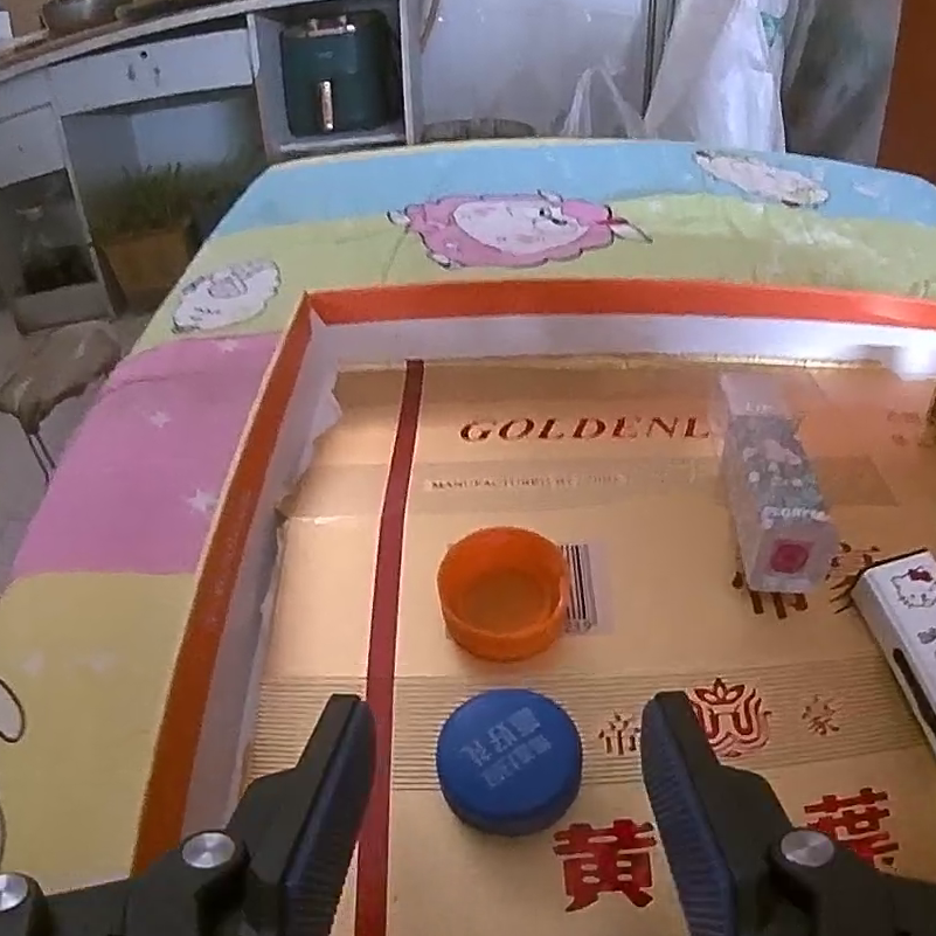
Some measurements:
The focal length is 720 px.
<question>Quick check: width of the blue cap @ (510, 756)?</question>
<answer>29 millimeters.</answer>
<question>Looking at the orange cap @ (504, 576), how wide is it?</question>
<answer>30 millimeters.</answer>
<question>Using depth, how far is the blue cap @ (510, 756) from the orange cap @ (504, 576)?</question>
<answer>48 millimeters.</answer>
